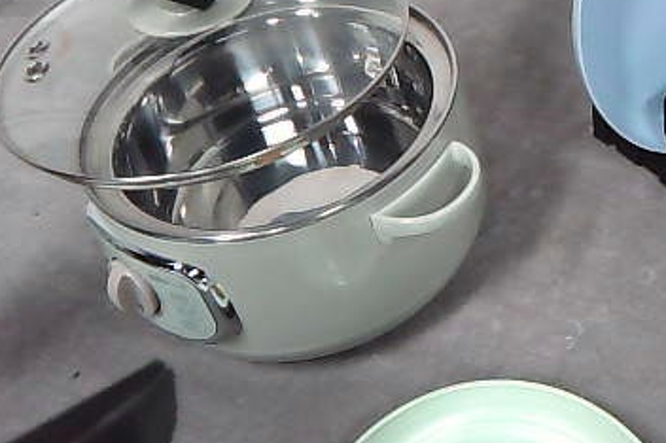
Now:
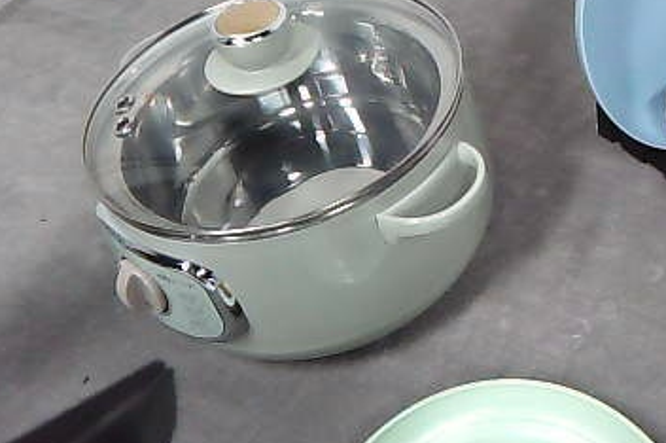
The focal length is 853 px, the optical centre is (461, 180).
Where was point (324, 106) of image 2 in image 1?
[317, 106]
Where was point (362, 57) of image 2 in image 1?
[355, 58]
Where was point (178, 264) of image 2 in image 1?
[170, 264]
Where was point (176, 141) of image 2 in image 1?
[167, 139]
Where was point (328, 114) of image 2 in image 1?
[321, 114]
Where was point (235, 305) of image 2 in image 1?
[228, 306]
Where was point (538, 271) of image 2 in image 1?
[531, 273]
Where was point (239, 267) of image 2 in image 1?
[232, 268]
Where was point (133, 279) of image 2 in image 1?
[125, 280]
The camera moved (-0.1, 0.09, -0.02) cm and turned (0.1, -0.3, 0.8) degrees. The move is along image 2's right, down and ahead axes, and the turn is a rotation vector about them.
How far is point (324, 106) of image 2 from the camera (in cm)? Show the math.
In image 1: (317, 106)
Lens distortion: small
With the camera's turn undone = (317, 106) rotated by (-0.1, 0.3, -0.8) degrees = (321, 110)
Shift in y = 110 - 106 = 4 px, too small to triangulate
Depth ≈ 62.5 cm
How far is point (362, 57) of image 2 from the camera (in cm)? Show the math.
In image 1: (355, 58)
Lens distortion: small
With the camera's turn undone = (355, 58) rotated by (-0.1, 0.3, -0.8) degrees = (358, 61)
Shift in x = 358 - 362 = -4 px, too small to triangulate
Depth ≈ 60.5 cm
